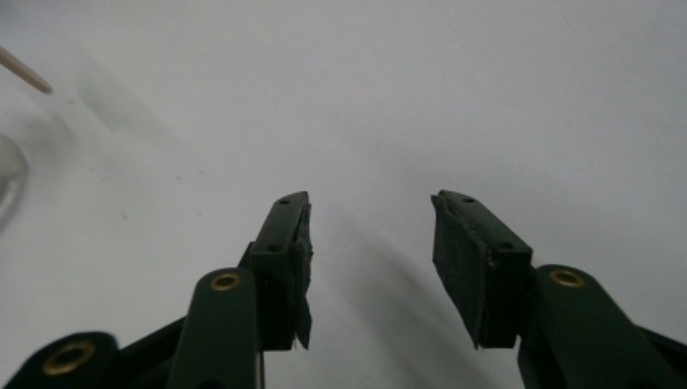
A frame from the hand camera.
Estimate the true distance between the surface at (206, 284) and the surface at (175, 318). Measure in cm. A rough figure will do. Approx. 7 cm
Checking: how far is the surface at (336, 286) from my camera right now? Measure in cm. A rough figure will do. Approx. 13 cm
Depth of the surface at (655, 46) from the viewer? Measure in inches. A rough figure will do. Approx. 6 in
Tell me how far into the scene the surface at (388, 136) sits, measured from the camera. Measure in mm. Approx. 153 mm
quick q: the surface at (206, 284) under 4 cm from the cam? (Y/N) N
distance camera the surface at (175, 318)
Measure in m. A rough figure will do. Approx. 0.13 m
